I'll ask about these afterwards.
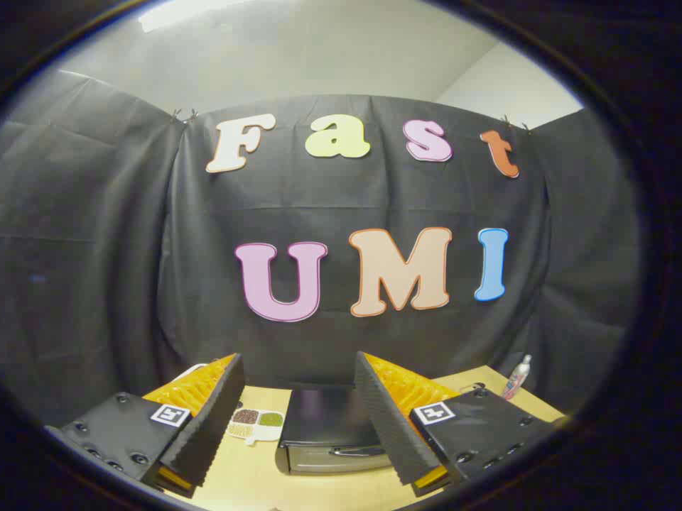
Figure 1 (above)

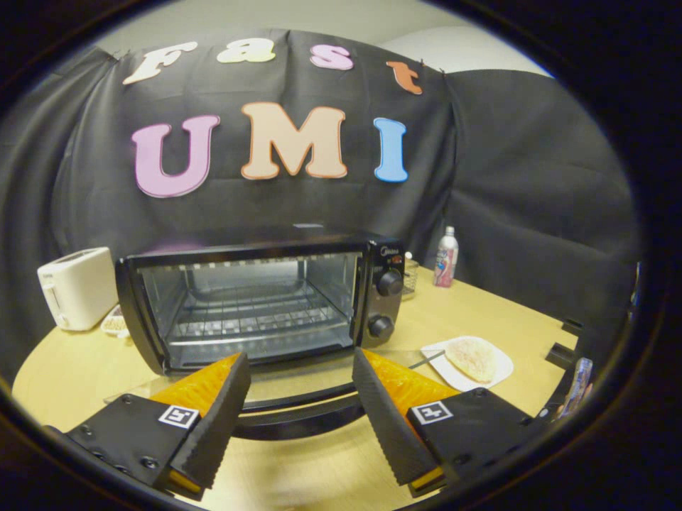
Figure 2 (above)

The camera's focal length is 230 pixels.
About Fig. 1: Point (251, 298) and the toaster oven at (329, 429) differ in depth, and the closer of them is the toaster oven at (329, 429).
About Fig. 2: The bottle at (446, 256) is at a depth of 625 mm.
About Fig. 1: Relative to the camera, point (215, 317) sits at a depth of 692 mm.
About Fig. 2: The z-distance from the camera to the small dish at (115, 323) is 265 mm.
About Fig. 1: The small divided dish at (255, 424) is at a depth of 465 mm.
